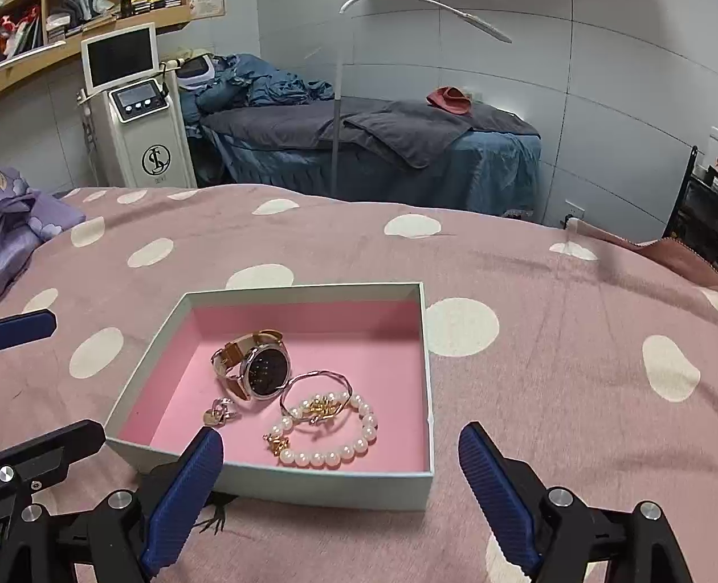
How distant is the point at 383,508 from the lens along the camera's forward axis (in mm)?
161

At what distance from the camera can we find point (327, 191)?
1.04 meters

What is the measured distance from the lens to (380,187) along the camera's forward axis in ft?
2.90

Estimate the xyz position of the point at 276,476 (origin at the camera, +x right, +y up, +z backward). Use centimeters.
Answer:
(-3.9, -8.7, -14.6)

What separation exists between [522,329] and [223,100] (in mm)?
1897

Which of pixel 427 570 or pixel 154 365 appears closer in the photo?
pixel 427 570

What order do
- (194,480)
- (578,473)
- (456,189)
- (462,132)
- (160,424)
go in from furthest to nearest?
1. (456,189)
2. (462,132)
3. (160,424)
4. (578,473)
5. (194,480)

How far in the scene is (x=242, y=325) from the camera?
0.29 m

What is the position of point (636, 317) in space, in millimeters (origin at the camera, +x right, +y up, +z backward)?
(258, -15, -250)

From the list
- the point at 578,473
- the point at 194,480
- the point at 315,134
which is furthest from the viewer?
the point at 315,134

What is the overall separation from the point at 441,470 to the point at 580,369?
0.13m

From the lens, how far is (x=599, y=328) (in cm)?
24.7

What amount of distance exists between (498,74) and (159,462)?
1501 millimetres

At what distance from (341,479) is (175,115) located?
157.4 centimetres

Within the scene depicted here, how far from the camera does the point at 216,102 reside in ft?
5.19

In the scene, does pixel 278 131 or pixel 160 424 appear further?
pixel 278 131

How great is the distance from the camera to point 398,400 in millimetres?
227

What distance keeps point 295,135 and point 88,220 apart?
0.76 metres

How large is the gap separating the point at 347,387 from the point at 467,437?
14.3 cm

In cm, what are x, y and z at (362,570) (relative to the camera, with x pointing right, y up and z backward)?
(0.3, -14.0, -13.6)

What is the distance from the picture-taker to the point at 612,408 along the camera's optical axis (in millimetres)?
188

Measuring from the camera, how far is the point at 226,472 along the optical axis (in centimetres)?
15.3
